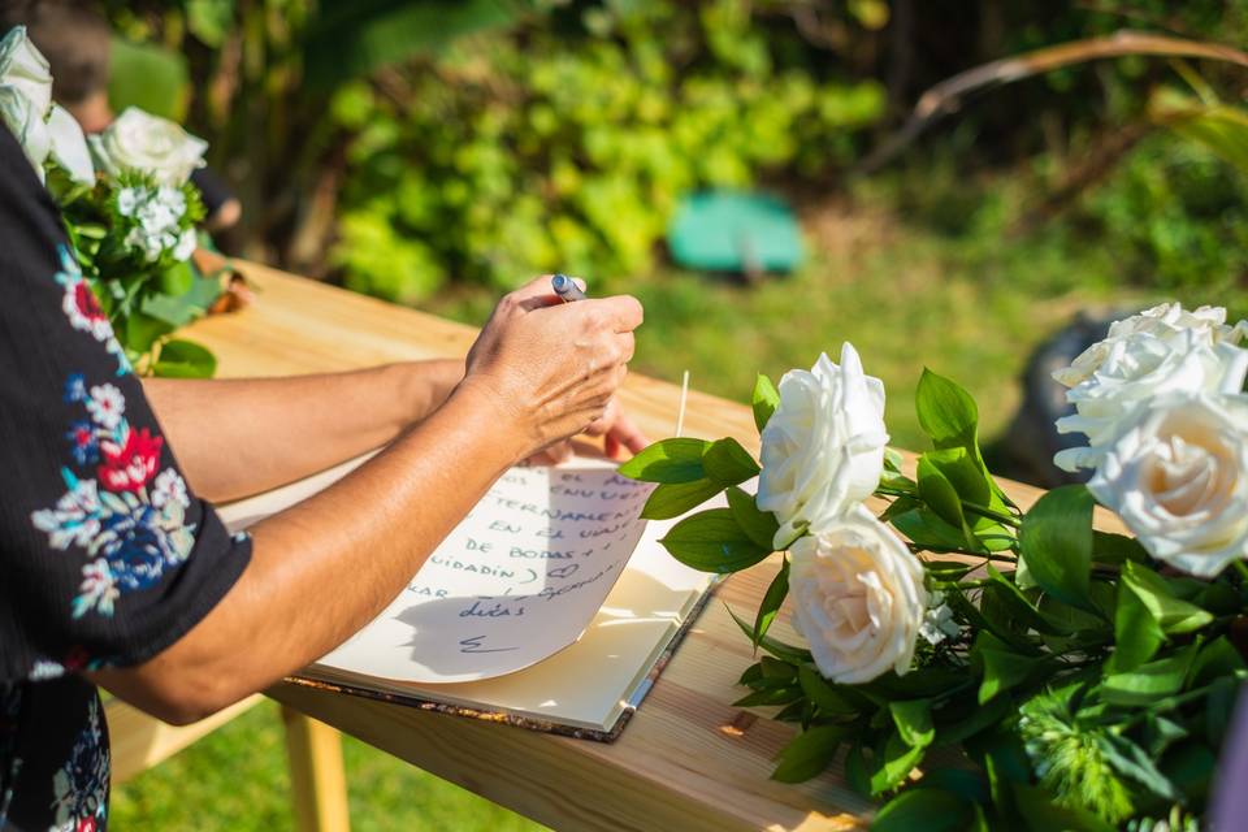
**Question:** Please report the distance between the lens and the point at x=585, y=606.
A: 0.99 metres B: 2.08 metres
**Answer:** A

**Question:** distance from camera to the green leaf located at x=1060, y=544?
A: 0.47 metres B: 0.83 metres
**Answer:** B

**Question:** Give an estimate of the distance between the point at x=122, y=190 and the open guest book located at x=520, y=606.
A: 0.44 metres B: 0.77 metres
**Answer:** A

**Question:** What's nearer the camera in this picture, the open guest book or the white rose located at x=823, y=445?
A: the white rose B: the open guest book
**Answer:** A

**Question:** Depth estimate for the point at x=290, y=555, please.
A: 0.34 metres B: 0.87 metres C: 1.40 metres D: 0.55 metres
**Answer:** B

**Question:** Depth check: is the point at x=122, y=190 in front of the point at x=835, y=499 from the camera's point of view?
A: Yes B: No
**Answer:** B

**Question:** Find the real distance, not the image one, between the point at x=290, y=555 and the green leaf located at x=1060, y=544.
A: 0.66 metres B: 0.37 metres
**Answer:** B

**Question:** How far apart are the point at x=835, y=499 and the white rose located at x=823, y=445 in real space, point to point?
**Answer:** 0.03 metres

